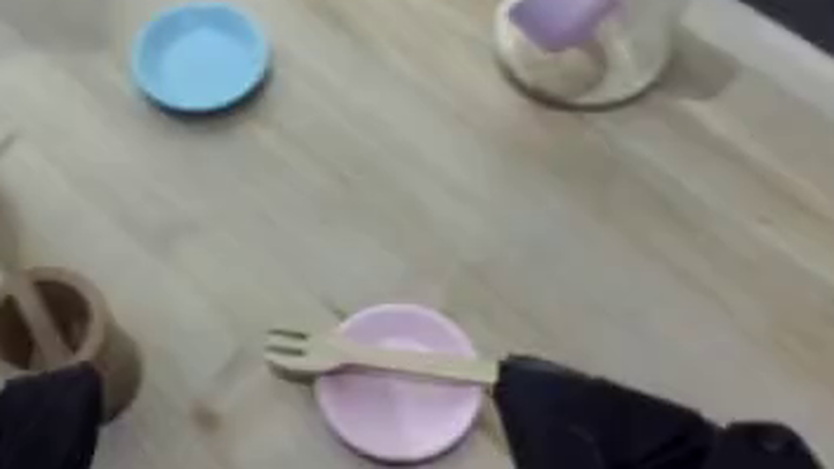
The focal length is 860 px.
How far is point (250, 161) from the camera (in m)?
0.480
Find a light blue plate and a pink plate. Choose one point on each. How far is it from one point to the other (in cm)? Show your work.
Light blue plate: at (201, 57), depth: about 50.6 cm
Pink plate: at (401, 418), depth: about 41.1 cm
Offset in the image plane: about 22.7 cm
Depth offset = 50.6 - 41.1 = 9.5 cm
Total distance = sqrt(offset in the image plane^2 + depth offset^2) = sqrt(22.7^2 + 9.5^2) = 24.6 cm
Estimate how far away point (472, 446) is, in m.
0.410
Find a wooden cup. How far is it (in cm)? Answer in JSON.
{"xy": [102, 345], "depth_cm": 37.8}
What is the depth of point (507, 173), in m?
0.472
